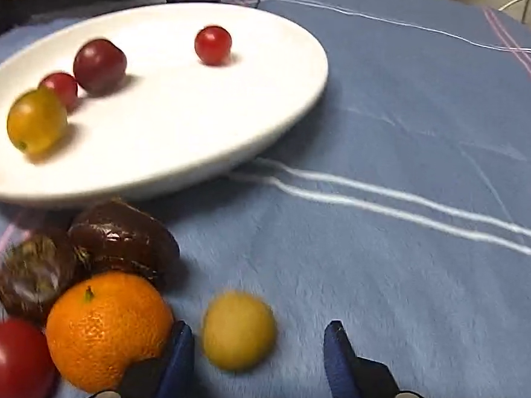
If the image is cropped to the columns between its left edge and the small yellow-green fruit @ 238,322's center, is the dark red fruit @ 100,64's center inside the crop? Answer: yes
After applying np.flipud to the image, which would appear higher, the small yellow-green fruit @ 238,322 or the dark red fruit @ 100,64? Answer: the small yellow-green fruit
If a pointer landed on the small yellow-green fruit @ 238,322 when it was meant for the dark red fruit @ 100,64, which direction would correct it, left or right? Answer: left
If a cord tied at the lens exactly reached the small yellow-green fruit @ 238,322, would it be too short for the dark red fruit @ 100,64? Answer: yes
